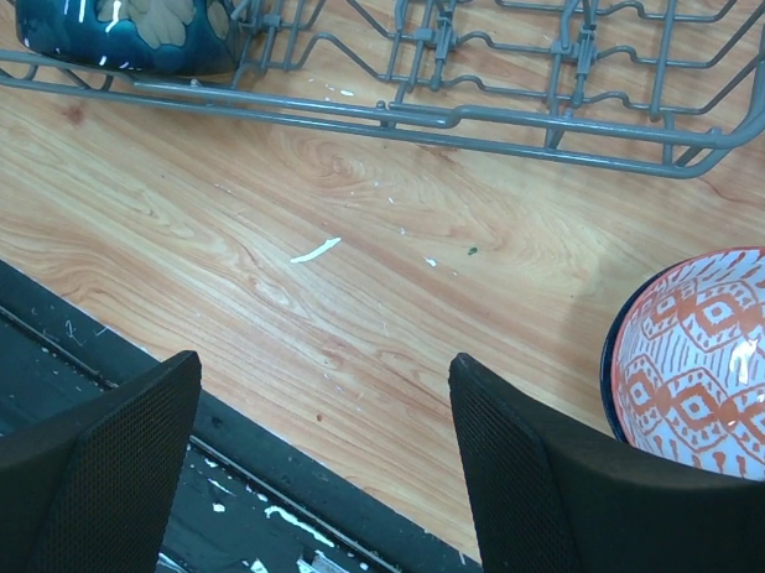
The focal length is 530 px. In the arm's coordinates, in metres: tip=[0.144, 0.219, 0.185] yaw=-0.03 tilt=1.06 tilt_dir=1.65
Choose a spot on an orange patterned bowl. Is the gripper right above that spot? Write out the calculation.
Orange patterned bowl: pixel (737, 370)
Spot straight below the gripper: (388, 379)
Gap right in the picture: about 0.177 m
Gap up in the picture: about 0.003 m
Picture right, in the arm's axes = (cos(yaw), sin(yaw)) = (cos(-0.03), sin(-0.03)) = (1.000, -0.030)
Picture up, in the arm's axes = (-sin(yaw), cos(yaw)) = (0.030, 1.000)
Move = gap right * picture right + gap up * picture up = 0.177 * (1.000, -0.030) + 0.003 * (0.030, 1.000) = (0.177, -0.002) m
Goal = tip + move = (0.144, 0.219) + (0.177, -0.002) = (0.321, 0.217) m
Length of the move = sqrt(0.177^2 + (-0.002)^2) = 0.177 m
Lined up (within 0.02 m)? 0.177 >= 0.02, so no
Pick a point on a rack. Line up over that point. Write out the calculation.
Rack: pixel (504, 77)
Spot straight below the gripper: (388, 379)
Gap right in the picture: about 0.075 m
Gap up in the picture: about 0.185 m
Picture right, in the arm's axes = (cos(yaw), sin(yaw)) = (cos(-0.03), sin(-0.03)) = (1.000, -0.030)
Picture up, in the arm's axes = (-sin(yaw), cos(yaw)) = (0.030, 1.000)
Move = gap right * picture right + gap up * picture up = 0.075 * (1.000, -0.030) + 0.185 * (0.030, 1.000) = (0.081, 0.183) m
Goal = tip + move = (0.144, 0.219) + (0.081, 0.183) = (0.225, 0.402) m
Length of the move = sqrt(0.081^2 + 0.183^2) = 0.200 m
Lined up before moving (within 0.02 m)? 0.200 >= 0.02, so no
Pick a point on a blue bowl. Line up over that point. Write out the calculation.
Blue bowl: pixel (168, 37)
Spot straight below the gripper: (388, 379)
Gap right in the picture: about -0.100 m
Gap up in the picture: about 0.170 m
Picture right, in the arm's axes = (cos(yaw), sin(yaw)) = (cos(-0.03), sin(-0.03)) = (1.000, -0.030)
Picture up, in the arm's axes = (-sin(yaw), cos(yaw)) = (0.030, 1.000)
Move = gap right * picture right + gap up * picture up = -0.100 * (1.000, -0.030) + 0.170 * (0.030, 1.000) = (-0.095, 0.173) m
Goal = tip + move = (0.144, 0.219) + (-0.095, 0.173) = (0.049, 0.392) m
Length of the move = sqrt((-0.095)^2 + 0.173^2) = 0.197 m
Lined up before moving (within 0.02 m)? 0.197 >= 0.02, so no
